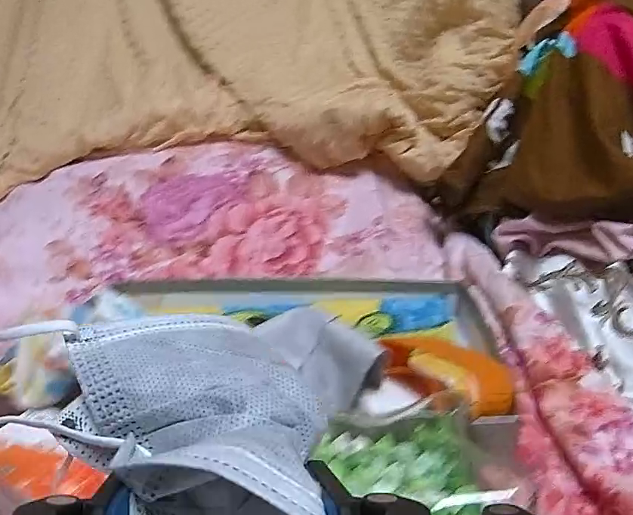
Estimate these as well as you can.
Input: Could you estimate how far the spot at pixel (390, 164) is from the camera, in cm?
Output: 72.7
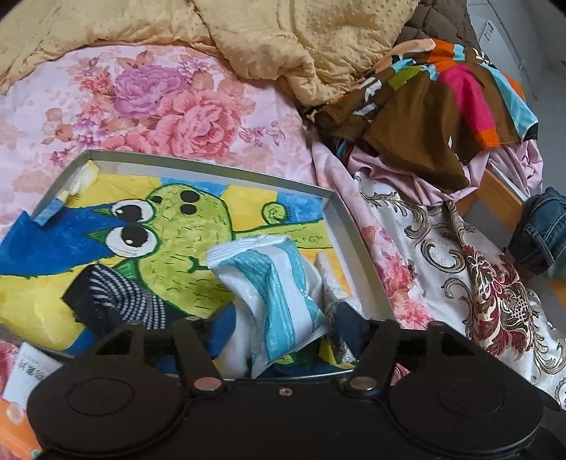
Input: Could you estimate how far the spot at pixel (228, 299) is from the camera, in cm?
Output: 21.9
